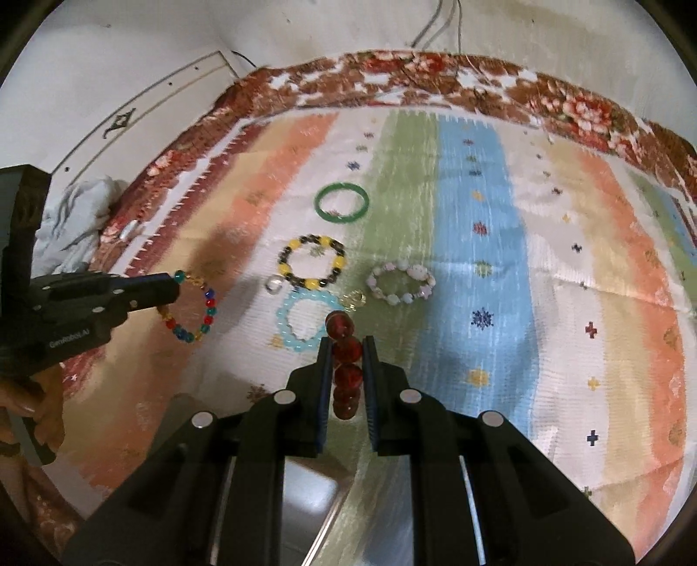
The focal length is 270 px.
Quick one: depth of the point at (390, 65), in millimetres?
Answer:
Estimated at 658 mm.
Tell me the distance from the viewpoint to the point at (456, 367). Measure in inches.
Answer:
Close to 8.4 in.
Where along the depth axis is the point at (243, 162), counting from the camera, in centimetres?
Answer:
47.5 cm or so.
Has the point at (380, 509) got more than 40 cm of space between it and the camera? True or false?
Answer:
false
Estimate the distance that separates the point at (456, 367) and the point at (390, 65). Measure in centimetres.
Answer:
Roughly 90.1 cm in a straight line.
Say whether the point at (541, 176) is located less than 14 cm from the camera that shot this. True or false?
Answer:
false
